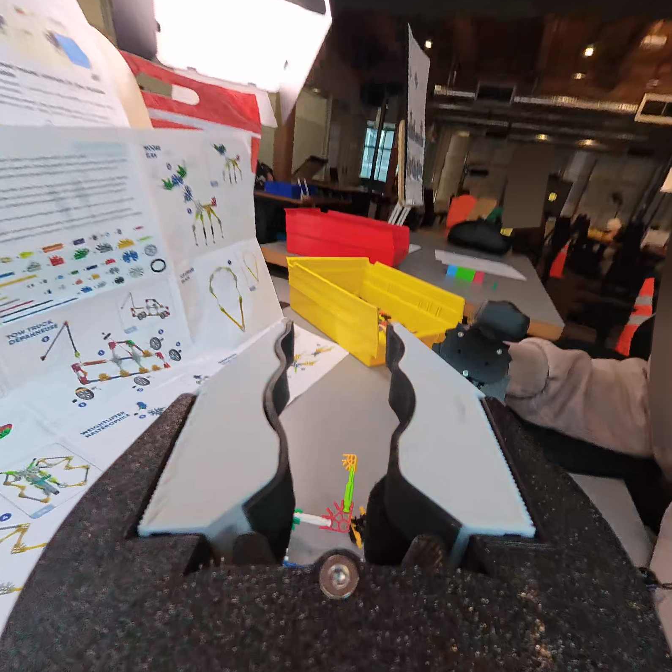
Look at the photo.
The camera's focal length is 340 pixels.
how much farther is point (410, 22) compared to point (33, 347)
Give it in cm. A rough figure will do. ~445 cm
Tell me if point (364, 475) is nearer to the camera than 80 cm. yes
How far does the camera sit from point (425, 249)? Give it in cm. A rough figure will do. ~137 cm
